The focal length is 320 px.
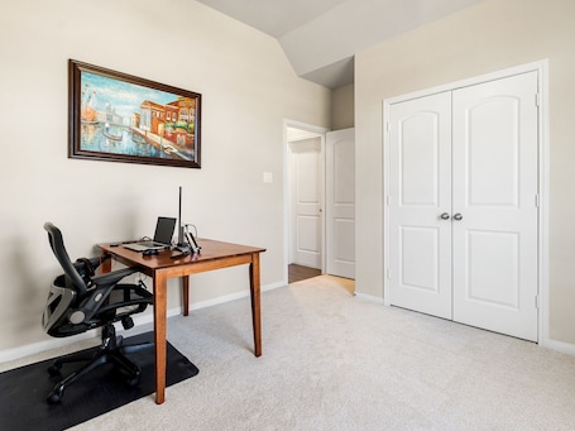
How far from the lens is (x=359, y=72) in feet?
11.1

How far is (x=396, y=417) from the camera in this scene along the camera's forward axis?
5.27ft

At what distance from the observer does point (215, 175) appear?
342 centimetres

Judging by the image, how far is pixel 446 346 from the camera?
2.32m

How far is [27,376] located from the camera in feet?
7.17

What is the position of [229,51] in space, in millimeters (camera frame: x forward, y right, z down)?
(3443, -613, -1805)

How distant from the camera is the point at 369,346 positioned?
236 centimetres

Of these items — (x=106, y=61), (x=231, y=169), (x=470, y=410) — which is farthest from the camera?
(x=231, y=169)

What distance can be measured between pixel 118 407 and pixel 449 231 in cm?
270

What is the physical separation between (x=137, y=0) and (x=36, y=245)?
220cm

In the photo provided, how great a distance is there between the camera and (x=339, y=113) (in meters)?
4.49

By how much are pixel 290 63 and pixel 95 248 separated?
9.89ft

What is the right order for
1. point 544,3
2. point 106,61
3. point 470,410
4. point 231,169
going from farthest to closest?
point 231,169, point 106,61, point 544,3, point 470,410

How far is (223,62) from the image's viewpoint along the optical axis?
3.41 metres

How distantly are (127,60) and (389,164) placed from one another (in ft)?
8.56

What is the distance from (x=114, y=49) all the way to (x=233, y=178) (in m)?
1.54

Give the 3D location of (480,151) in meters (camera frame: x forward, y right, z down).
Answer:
(2.50, 1.64, -0.55)

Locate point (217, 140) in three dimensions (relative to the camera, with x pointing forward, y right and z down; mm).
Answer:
(3424, -719, -807)

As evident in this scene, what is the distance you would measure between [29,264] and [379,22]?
362 centimetres

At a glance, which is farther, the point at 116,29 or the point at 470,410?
the point at 116,29

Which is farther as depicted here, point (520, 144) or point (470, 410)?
point (520, 144)

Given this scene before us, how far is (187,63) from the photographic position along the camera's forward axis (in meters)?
3.17
